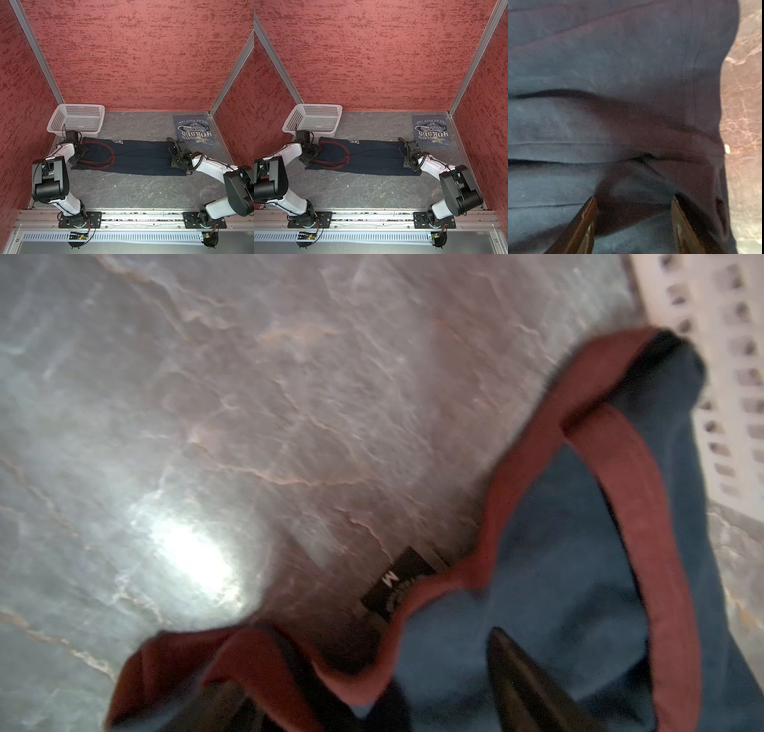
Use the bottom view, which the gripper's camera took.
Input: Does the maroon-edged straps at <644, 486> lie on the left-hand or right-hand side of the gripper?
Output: right
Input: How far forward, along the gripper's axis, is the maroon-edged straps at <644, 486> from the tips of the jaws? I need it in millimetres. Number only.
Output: 32
